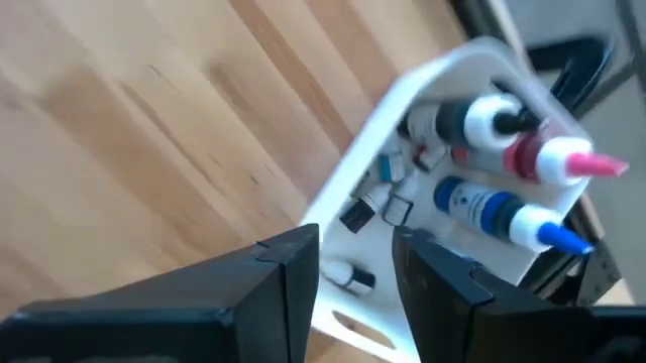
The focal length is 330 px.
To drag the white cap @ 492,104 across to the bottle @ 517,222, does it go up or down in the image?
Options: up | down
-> down
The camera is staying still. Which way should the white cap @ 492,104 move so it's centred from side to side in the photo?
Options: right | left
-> left
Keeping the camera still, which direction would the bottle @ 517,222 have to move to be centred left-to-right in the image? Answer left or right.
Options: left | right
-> left
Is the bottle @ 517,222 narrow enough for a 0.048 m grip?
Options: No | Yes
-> Yes
